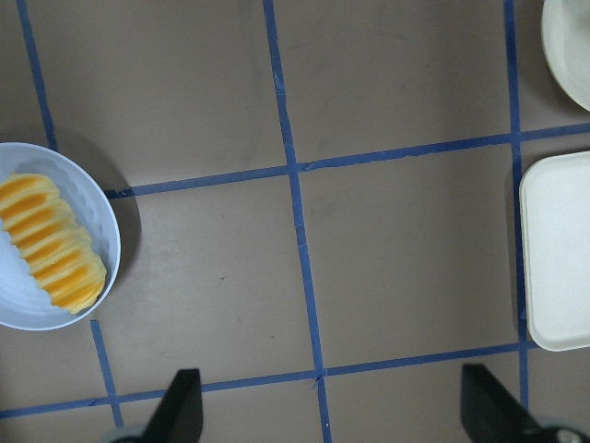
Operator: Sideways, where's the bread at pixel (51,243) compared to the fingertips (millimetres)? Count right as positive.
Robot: -259
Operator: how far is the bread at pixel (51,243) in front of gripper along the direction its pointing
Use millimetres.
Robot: 268
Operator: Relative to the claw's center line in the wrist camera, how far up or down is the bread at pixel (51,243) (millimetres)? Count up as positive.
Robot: +12
